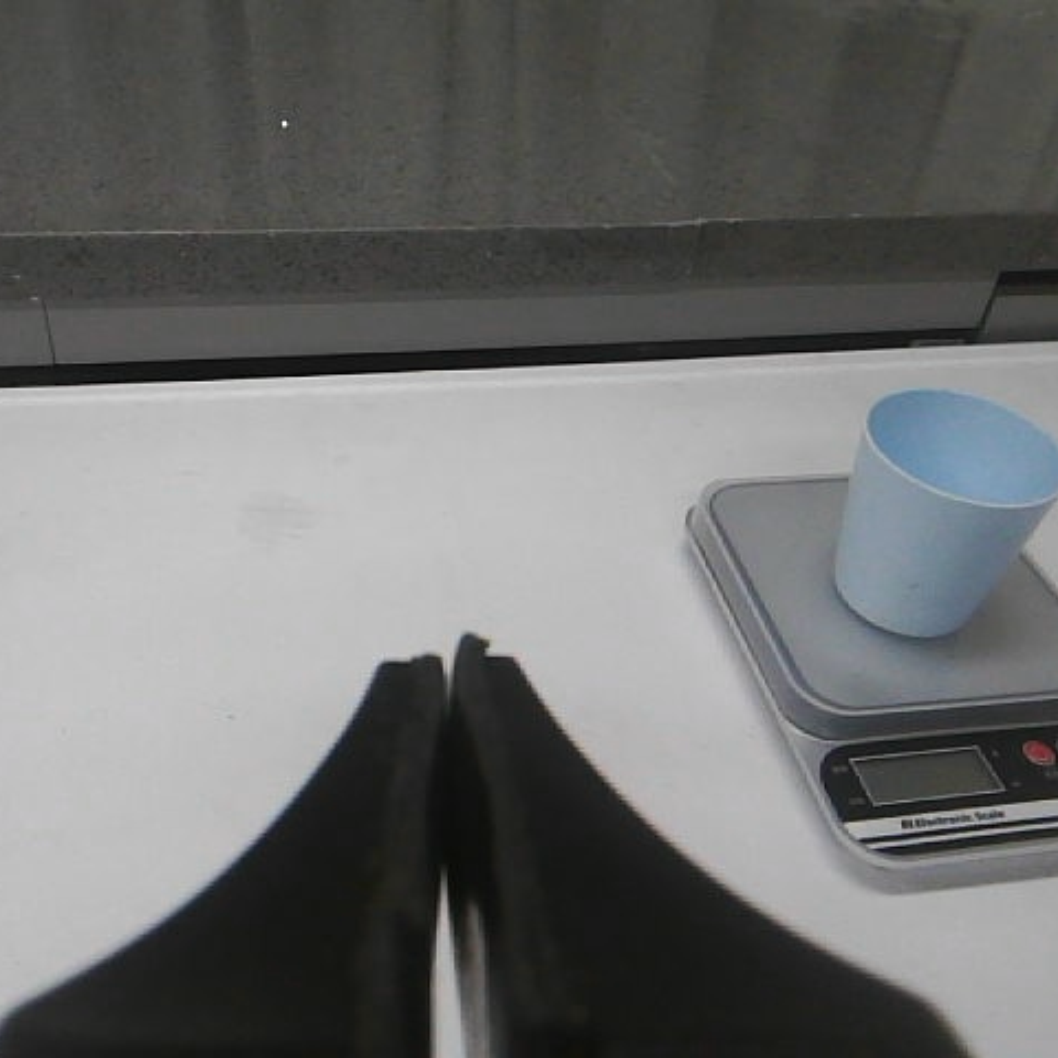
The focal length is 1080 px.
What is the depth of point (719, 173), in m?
0.68
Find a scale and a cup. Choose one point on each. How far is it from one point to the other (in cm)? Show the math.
Scale: pixel (975, 754), depth ≈ 42.7 cm
Cup: pixel (995, 483), depth ≈ 44.1 cm
Difference across the image ≈ 10.7 cm
Depth difference = 44.1 - 42.7 = 1.4 cm
Straight-line distance = √(difference across the image² + depth difference²) = √(10.7² + 1.4²) = 10.8 cm
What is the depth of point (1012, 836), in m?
0.40
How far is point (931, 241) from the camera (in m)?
0.65
